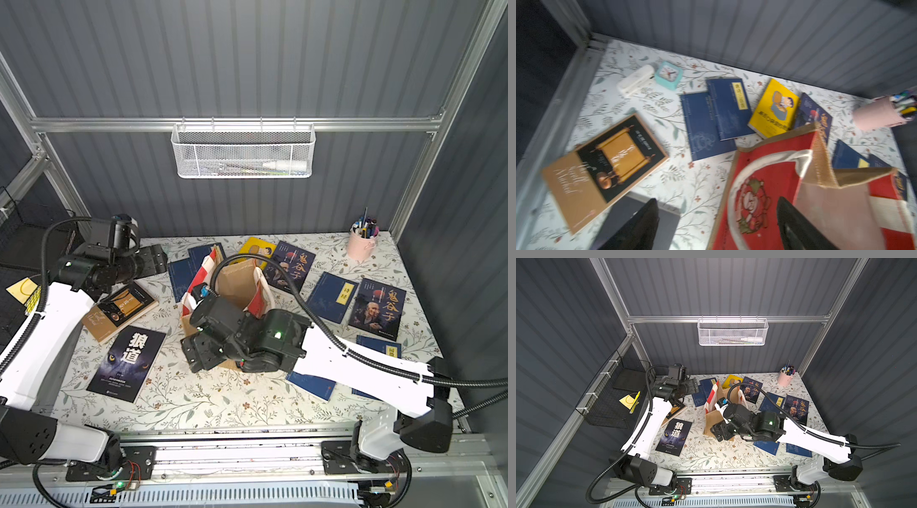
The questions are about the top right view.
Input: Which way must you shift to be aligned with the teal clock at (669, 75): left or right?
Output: It's left for the teal clock at (669, 75).
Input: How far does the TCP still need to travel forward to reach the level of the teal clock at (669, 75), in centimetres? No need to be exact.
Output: About 35 centimetres along the axis.
